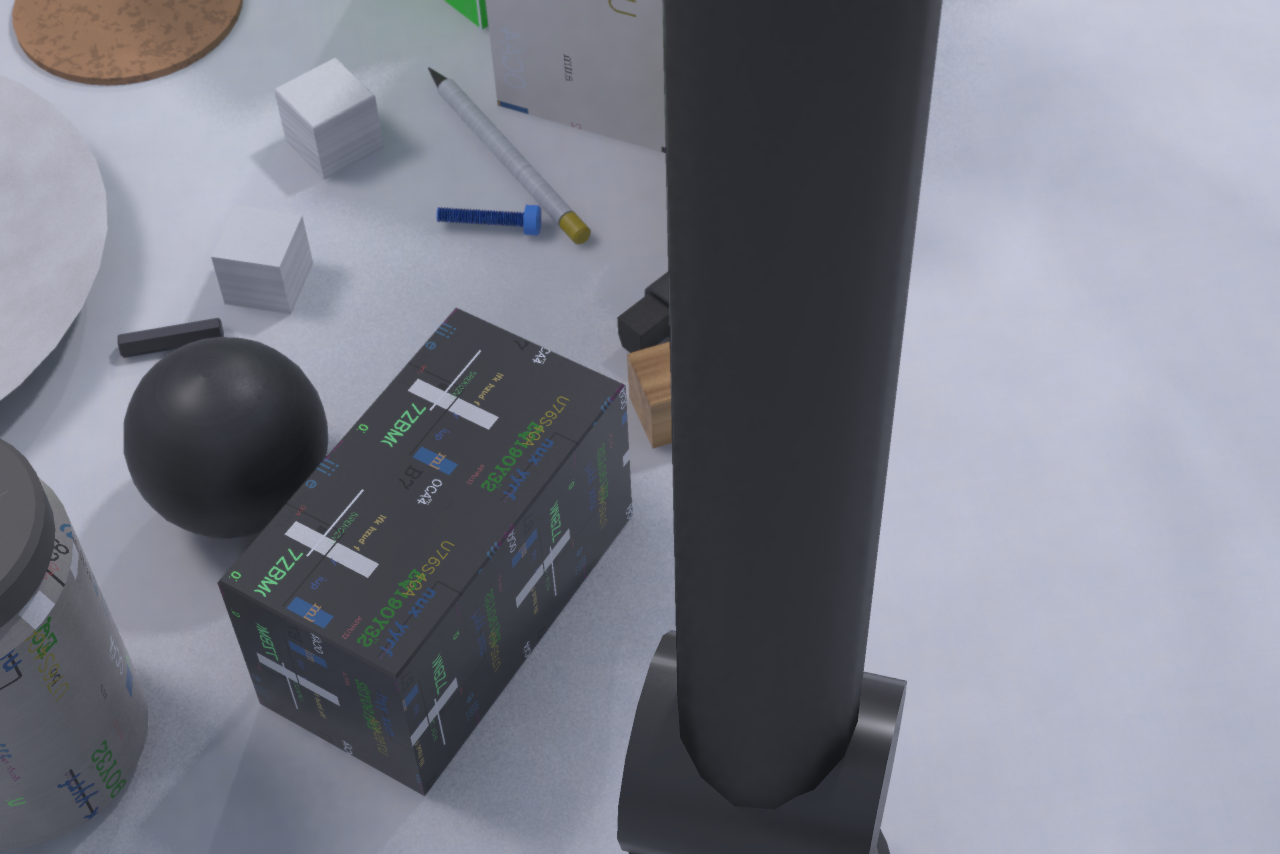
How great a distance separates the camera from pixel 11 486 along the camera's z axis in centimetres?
54.8

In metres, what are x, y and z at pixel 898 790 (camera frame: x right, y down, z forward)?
(0.079, 0.112, 0.618)

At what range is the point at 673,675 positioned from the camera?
1.646 feet

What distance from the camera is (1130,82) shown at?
2.648ft

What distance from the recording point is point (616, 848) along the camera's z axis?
0.609m

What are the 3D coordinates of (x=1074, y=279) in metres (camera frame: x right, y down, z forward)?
(0.161, -0.054, 0.744)

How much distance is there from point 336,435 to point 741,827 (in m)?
0.271

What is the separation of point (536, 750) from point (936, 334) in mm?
218

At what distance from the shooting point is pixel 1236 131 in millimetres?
789

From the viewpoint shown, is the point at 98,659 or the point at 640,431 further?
the point at 640,431

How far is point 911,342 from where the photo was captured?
72.7cm

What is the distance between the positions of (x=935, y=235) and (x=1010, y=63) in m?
0.102

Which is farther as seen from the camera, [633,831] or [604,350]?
[604,350]

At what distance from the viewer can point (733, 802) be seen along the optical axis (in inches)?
19.28

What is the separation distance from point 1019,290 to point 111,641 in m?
0.349

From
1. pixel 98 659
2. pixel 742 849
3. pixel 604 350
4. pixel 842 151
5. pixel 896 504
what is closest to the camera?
pixel 842 151

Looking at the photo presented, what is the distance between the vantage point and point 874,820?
0.484 meters
